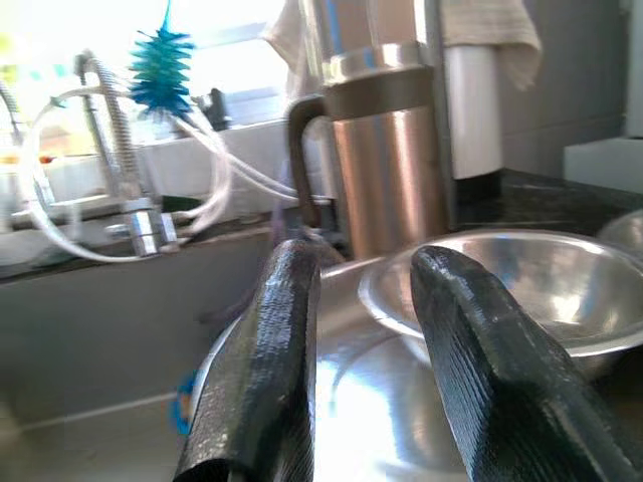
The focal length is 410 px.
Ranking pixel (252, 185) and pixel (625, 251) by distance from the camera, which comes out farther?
pixel (252, 185)

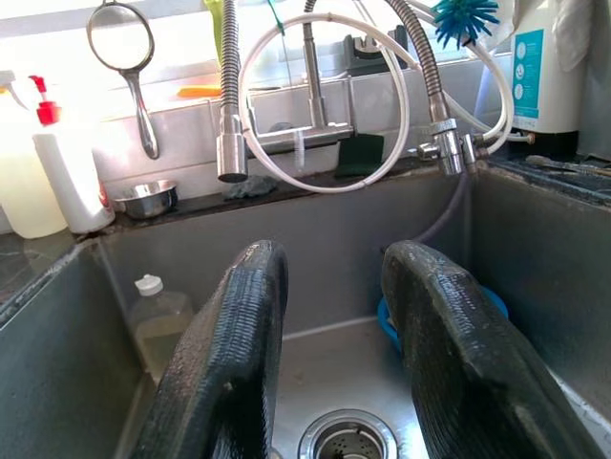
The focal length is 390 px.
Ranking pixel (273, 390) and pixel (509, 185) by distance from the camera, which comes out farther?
pixel (509, 185)

